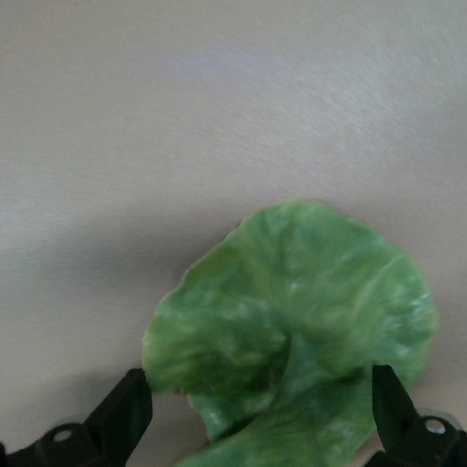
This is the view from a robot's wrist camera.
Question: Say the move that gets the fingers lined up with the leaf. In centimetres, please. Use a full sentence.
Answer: Lining the jaws up with the leaf requires a translation of 0.6 cm to the right and 2.4 cm up.

